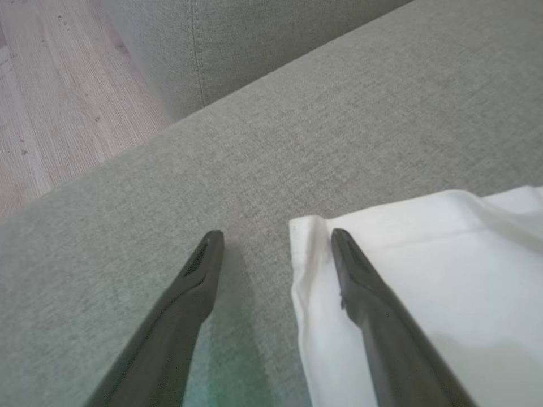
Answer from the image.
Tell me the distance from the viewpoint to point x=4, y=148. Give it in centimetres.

56.4 cm.

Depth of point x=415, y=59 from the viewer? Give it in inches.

6.0 in.

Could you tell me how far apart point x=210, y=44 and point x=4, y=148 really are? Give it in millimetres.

592 mm.

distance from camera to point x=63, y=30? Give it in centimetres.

67.7 cm.

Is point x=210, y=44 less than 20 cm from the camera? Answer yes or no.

No.

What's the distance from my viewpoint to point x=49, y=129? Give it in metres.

0.578 m.

